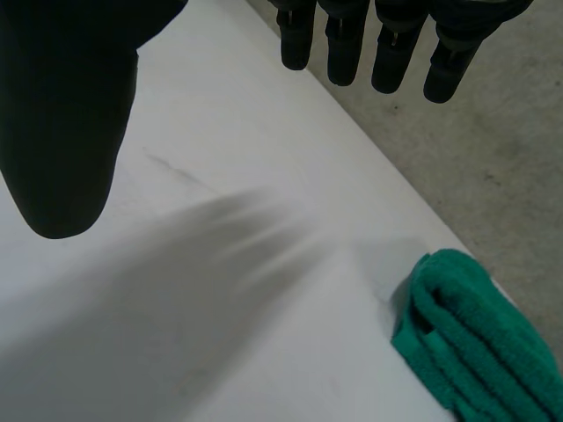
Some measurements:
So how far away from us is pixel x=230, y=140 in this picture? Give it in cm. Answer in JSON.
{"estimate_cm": 32.8}
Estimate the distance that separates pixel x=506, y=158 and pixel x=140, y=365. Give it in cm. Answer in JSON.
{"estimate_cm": 62.2}
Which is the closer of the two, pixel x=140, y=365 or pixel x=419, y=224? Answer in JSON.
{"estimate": "pixel x=140, y=365"}
